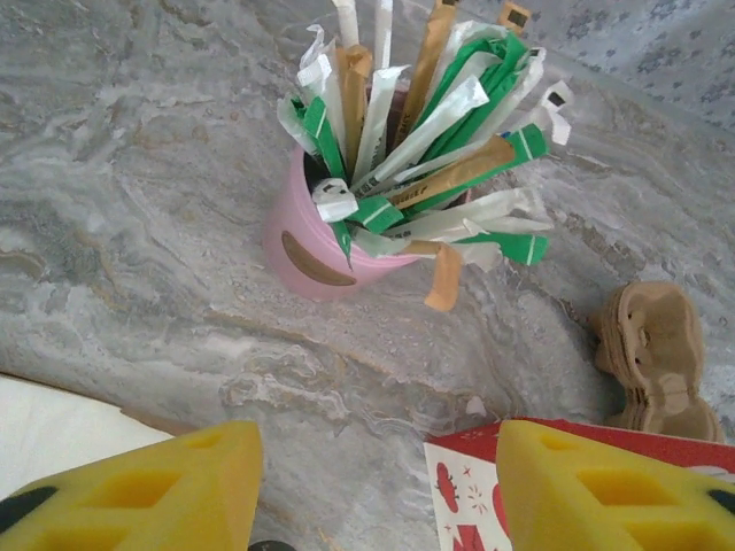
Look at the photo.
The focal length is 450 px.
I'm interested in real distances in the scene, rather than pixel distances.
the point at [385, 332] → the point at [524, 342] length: 14.9 cm
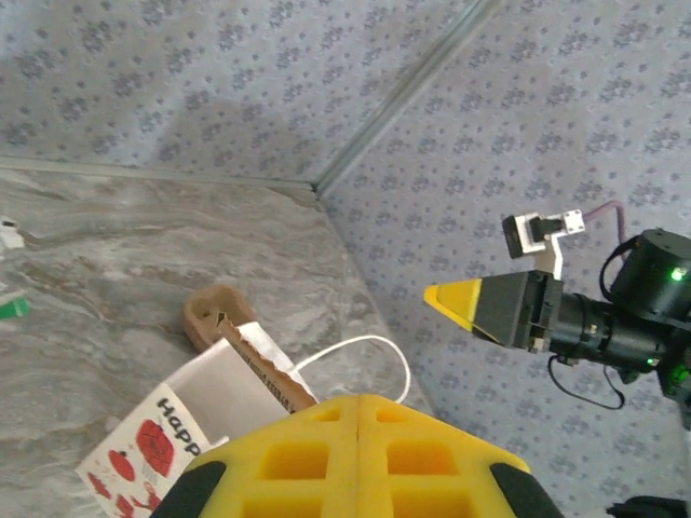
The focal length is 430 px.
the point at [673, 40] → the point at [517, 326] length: 63.6 cm
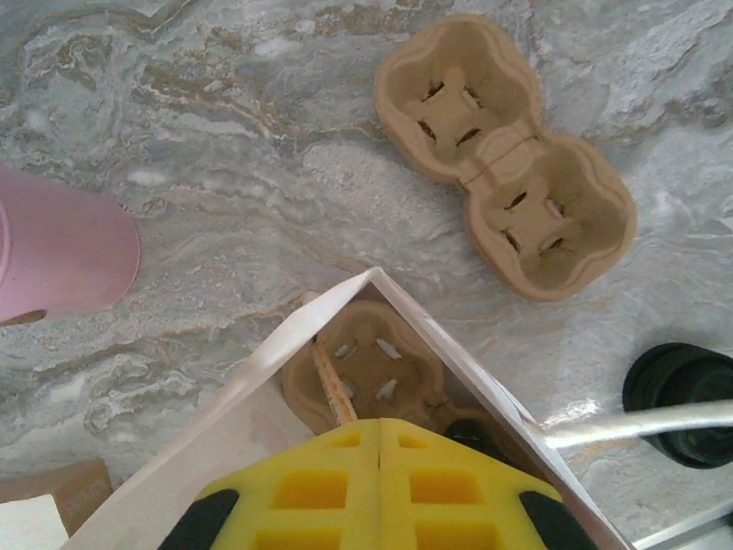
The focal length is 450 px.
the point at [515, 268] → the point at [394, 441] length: 25.6 cm
